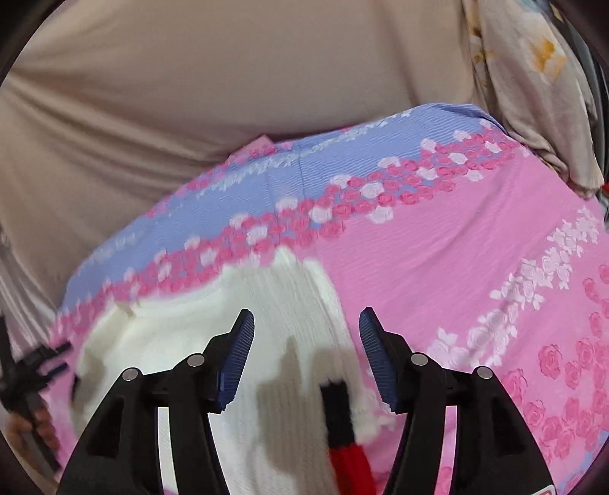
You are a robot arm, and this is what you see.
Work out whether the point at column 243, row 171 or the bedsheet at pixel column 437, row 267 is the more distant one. The point at column 243, row 171
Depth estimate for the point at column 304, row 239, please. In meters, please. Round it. Roughly 0.32 meters
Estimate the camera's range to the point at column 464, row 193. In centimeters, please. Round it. Roughly 28 centimeters
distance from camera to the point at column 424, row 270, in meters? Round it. Roughly 0.23 meters
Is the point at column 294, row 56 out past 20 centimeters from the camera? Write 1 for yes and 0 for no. 1
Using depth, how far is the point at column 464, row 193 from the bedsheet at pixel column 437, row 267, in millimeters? Roughly 150 millimeters
